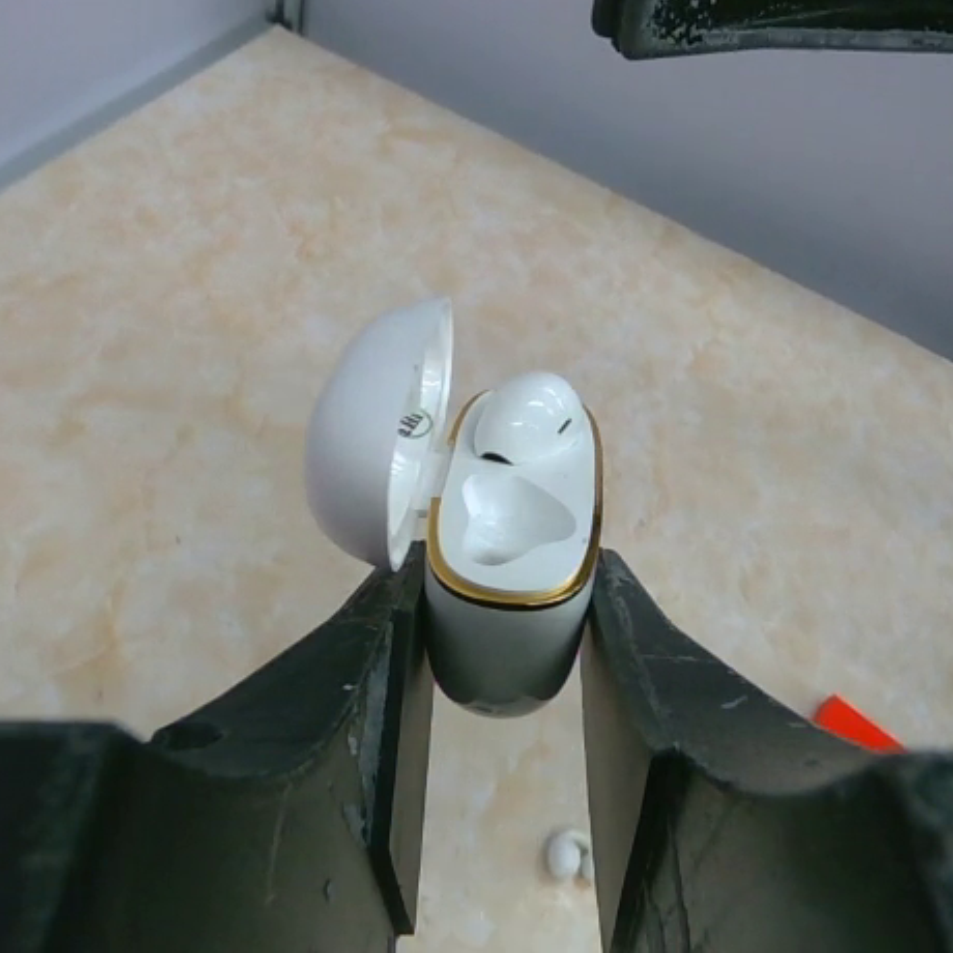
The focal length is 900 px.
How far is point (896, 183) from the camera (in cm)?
72.1
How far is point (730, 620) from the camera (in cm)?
51.1
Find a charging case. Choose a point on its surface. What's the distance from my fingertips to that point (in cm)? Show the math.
Where the fingertips would meet: at (503, 572), depth ~ 14.9 cm
Charging case: at (407, 485), depth ~ 11.5 cm
Ahead = object depth - fingertip depth = 11.5 - 14.9 = -3.4 cm
Right of the fingertips ~ -1.2 cm
Down from the fingertips ~ -1.5 cm
Total distance = sqrt(ahead**2 + right**2 + down**2) = sqrt((-3.4)**2 + (-1.2)**2 + (-1.5)**2) = 3.9 cm
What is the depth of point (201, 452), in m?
0.488
